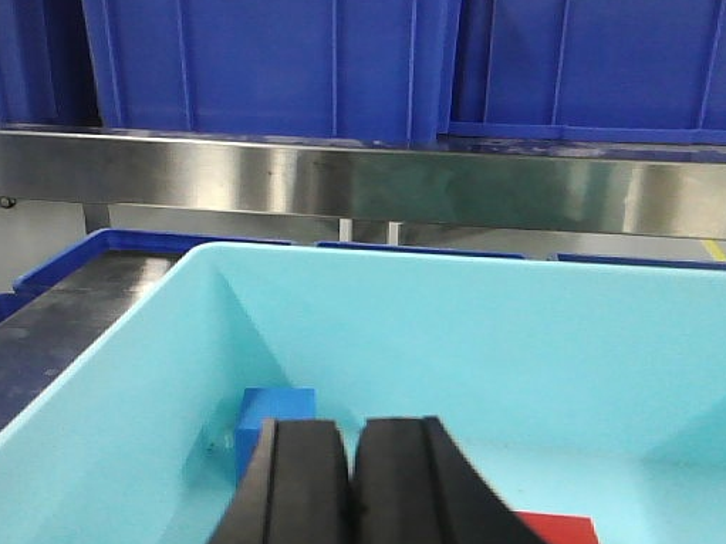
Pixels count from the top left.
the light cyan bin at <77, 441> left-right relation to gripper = left
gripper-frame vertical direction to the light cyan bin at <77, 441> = down
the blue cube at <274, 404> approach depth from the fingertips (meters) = 0.18
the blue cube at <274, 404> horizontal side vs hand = left
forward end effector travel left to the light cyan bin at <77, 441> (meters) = 0.10
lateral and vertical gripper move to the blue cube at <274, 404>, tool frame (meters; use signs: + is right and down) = [-0.03, 0.10]
